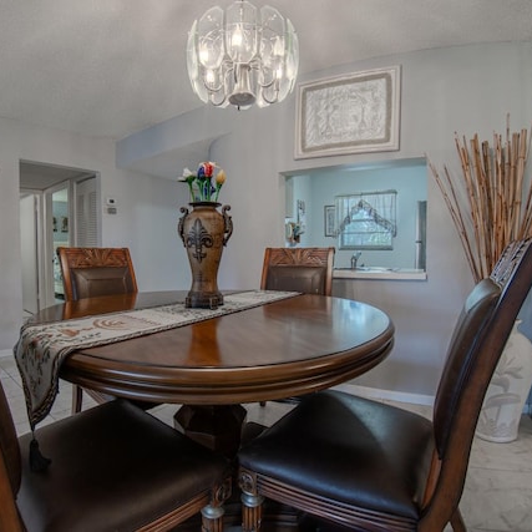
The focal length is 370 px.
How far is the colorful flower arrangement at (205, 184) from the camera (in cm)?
143.8
